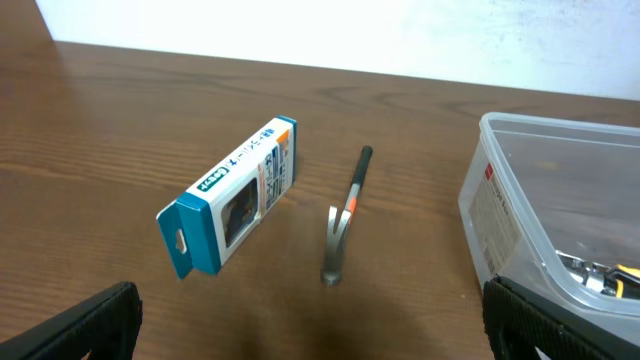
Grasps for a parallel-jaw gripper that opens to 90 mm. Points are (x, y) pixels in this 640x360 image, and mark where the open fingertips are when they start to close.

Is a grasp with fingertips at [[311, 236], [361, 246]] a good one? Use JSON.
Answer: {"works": true}

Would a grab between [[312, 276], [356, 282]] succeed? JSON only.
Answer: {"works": false, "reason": "misses"}

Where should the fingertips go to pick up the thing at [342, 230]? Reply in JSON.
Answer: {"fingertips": [[312, 242], [358, 251]]}

